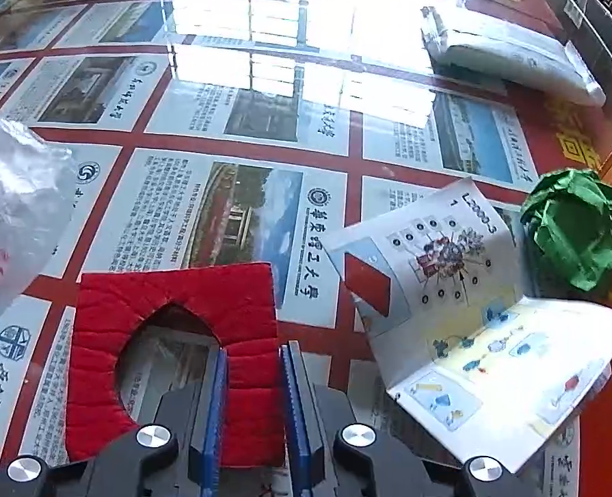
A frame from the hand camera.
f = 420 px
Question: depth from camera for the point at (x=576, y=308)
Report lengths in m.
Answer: 0.122 m

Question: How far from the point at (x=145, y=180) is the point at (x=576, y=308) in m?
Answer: 0.175 m

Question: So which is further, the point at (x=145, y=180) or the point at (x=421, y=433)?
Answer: The point at (x=145, y=180)

